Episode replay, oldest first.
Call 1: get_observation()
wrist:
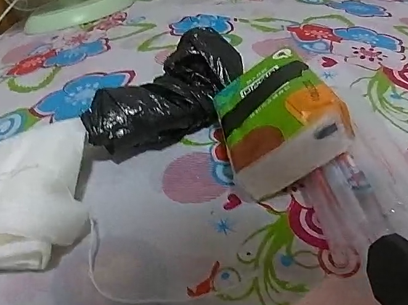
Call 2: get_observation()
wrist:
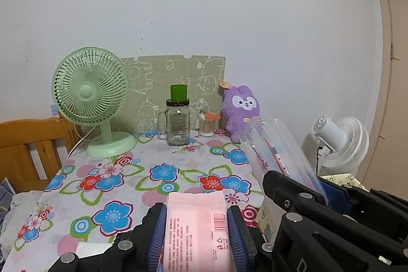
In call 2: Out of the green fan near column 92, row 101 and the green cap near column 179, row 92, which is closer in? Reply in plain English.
Weighing the green fan near column 92, row 101 against the green cap near column 179, row 92 for camera distance, the nearer is the green fan.

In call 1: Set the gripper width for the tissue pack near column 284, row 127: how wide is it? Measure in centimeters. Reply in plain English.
A gripper closing on the tissue pack near column 284, row 127 needs an opening of about 5.4 cm.

